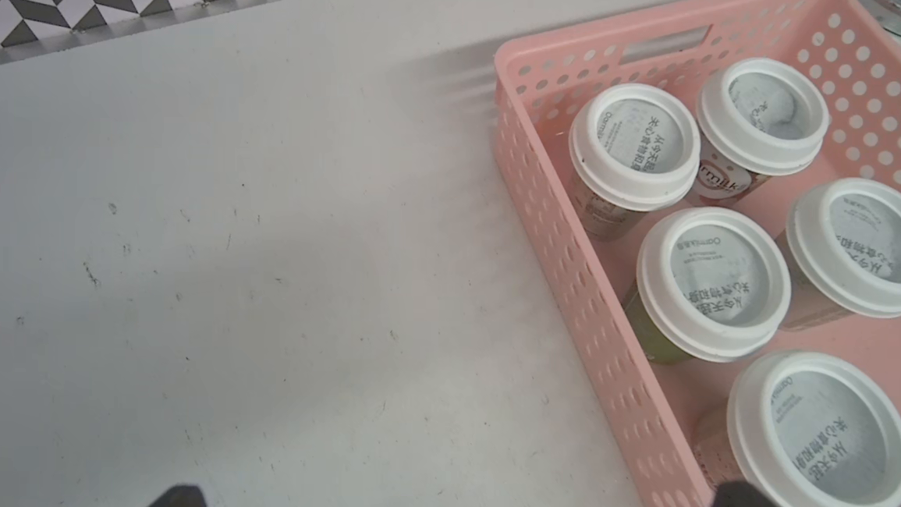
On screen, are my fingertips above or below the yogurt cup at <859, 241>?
In the image, the fingertips are below the yogurt cup at <859, 241>.
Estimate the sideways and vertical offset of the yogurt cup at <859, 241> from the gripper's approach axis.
The sideways and vertical offset from the gripper's axis to the yogurt cup at <859, 241> is 9.0 inches to the right and 2.3 inches down.
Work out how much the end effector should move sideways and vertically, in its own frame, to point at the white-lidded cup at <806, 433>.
The gripper should go 6.6 inches to the right and 4.2 inches down.
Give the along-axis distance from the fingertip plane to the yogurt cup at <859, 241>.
7.1 inches from the fingertips.
